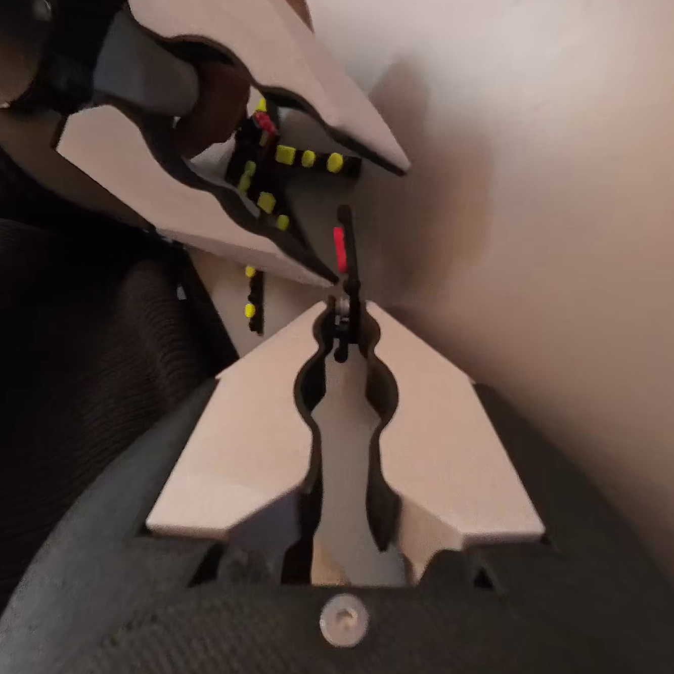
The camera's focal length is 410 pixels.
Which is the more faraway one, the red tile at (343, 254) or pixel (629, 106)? The red tile at (343, 254)
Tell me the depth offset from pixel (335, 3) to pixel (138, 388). Roughly 5.5 centimeters
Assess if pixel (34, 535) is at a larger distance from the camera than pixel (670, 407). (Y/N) Y
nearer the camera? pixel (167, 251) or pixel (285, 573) Pixel (285, 573)
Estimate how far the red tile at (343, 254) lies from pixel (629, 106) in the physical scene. Roughly 8.4 centimeters
